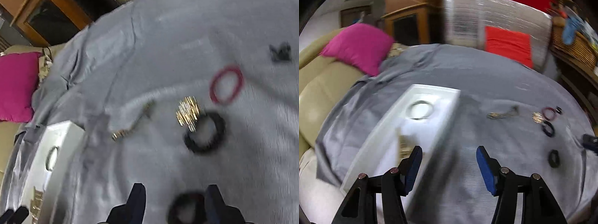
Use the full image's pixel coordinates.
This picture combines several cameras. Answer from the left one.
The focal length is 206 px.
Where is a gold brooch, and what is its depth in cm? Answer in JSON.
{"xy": [188, 112], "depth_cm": 27.0}
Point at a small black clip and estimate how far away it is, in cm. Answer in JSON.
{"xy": [280, 54], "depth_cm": 22.9}
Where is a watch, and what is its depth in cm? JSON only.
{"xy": [133, 123], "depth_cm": 33.5}
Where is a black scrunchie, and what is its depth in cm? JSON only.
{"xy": [203, 133], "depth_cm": 24.5}
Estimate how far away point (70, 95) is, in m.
0.611
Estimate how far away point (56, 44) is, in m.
0.993
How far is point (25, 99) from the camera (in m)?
0.646
